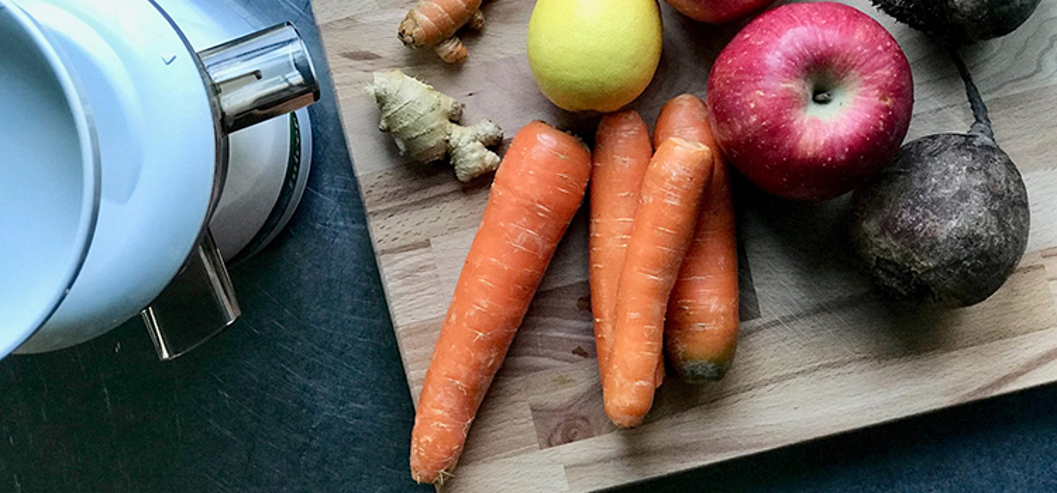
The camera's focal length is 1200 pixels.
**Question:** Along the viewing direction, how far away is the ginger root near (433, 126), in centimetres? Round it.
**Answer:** Approx. 51 centimetres

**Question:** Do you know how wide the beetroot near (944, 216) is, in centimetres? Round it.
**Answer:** Approx. 7 centimetres

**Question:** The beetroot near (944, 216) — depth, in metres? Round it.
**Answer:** Approx. 0.48 metres

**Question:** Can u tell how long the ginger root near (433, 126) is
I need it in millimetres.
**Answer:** Approx. 65 millimetres

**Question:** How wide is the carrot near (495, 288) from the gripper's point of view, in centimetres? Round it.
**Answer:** Approx. 3 centimetres

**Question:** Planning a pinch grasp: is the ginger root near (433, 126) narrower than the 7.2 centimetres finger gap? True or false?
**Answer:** True

